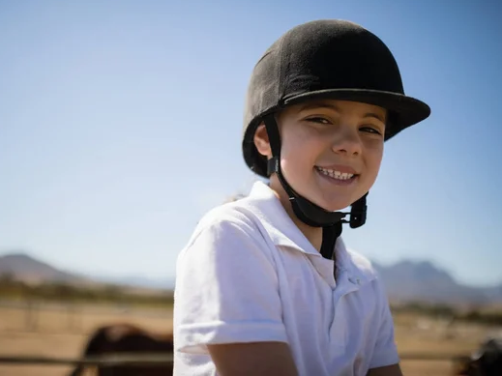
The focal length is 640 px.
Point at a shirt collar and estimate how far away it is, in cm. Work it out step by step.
Position in the image: (292, 232)
Edges: (249, 196), (365, 280)
Size in the image = sqrt((365 - 249)^2 + (280 - 196)^2) = 143 px
True size: about 19.7 cm
Depth = focal length * true size / size in the image = 640 * 19.7 / 143 = 88.2 cm
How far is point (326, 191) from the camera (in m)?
0.881
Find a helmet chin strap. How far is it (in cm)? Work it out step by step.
Position in the image: (310, 207)
Edges: (263, 120), (339, 235)
Size in the image = sqrt((339 - 263)^2 + (235 - 120)^2) = 138 px
True size: about 20.0 cm
Depth = focal length * true size / size in the image = 640 * 20.0 / 138 = 92.8 cm
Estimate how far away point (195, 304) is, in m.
0.752
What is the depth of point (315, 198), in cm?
88.7
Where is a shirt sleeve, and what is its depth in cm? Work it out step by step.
Position in the image: (226, 289)
Edges: (219, 343), (237, 216)
Size in the image = sqrt((237 - 219)^2 + (343 - 216)^2) = 128 px
True size: about 15.2 cm
Depth = focal length * true size / size in the image = 640 * 15.2 / 128 = 76.0 cm
